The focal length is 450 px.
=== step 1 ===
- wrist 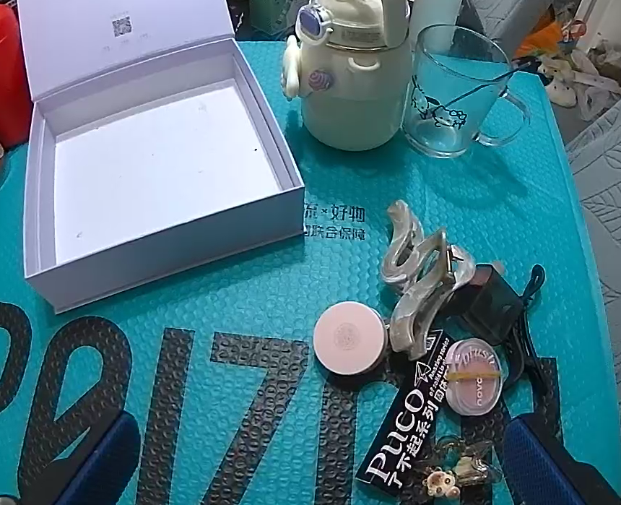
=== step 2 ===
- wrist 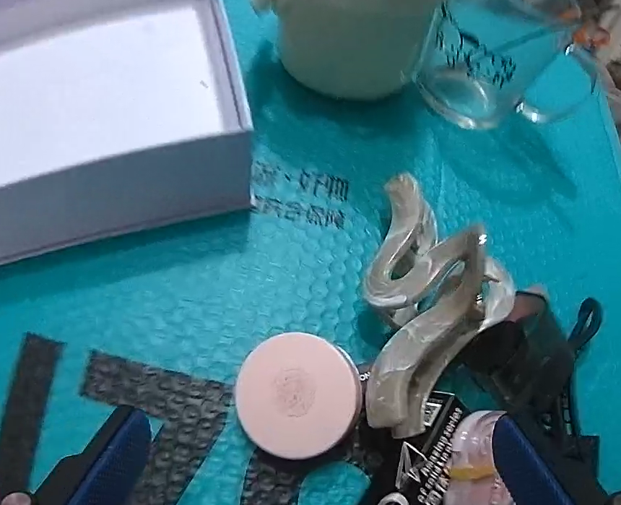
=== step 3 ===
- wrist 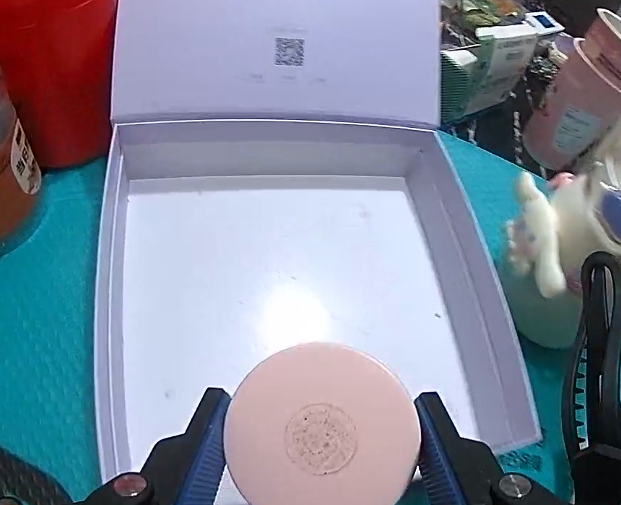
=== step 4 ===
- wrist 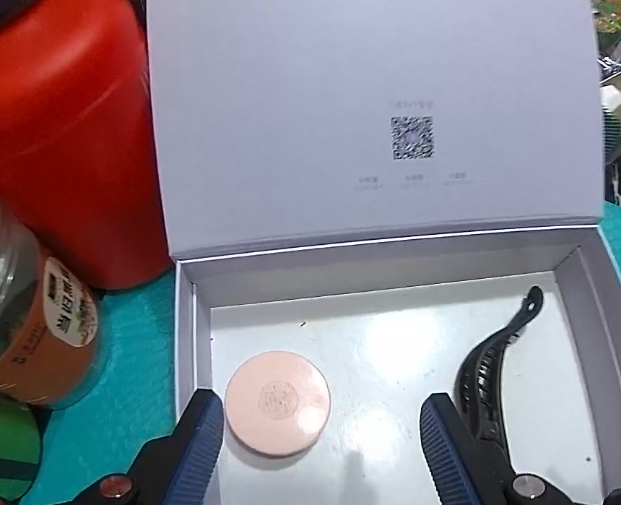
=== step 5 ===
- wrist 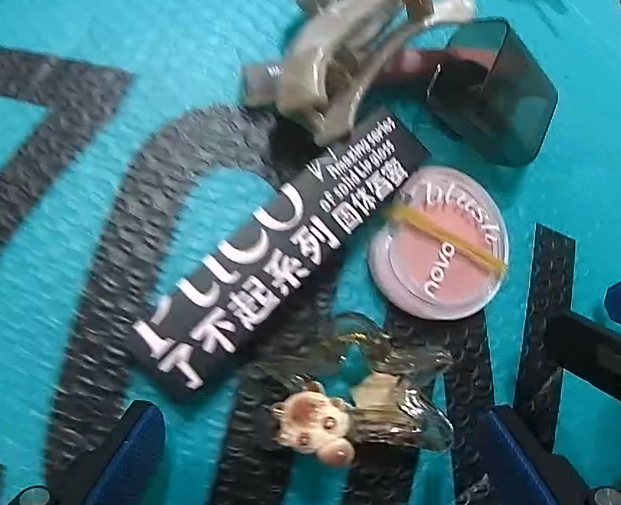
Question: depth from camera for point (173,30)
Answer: 15.9 centimeters

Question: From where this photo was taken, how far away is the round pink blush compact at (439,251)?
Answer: 15.1 centimeters

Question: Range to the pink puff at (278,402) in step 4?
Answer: 19.8 centimeters

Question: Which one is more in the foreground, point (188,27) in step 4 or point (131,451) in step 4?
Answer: point (188,27) in step 4

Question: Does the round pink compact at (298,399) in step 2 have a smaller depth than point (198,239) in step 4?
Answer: yes

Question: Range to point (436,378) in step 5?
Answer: 15.0 centimeters

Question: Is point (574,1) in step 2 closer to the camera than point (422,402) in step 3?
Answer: no

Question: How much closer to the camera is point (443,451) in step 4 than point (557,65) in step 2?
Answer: 25.0 centimeters

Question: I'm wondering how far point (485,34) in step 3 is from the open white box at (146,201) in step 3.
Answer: 30.6 centimeters

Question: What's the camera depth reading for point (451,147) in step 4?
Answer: 19.0 centimeters

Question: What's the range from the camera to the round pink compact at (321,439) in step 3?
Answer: 9.9 centimeters

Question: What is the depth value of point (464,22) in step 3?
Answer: 49.2 centimeters

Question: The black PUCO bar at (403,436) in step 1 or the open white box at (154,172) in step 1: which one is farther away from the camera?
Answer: the open white box

